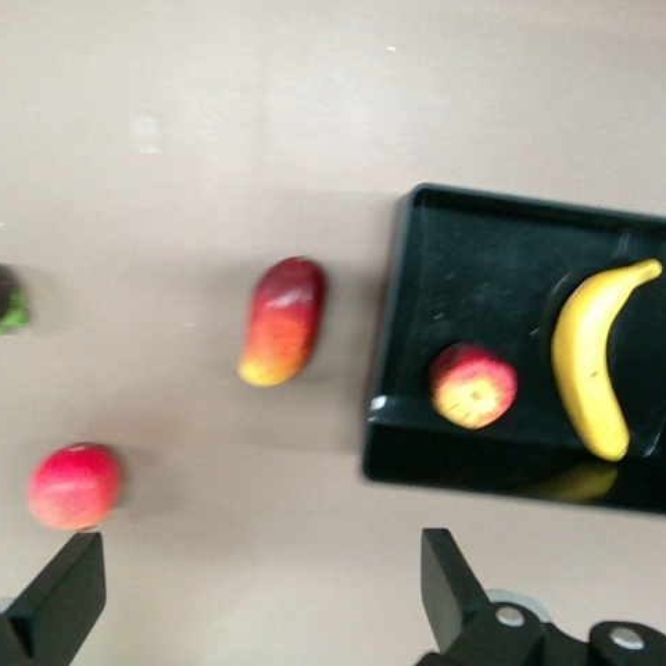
If the banana stays put, which way does the apple go to reach it, right or left?
Right.
Is the apple narrow enough relative to a 0.04 m gripper opening?
No.
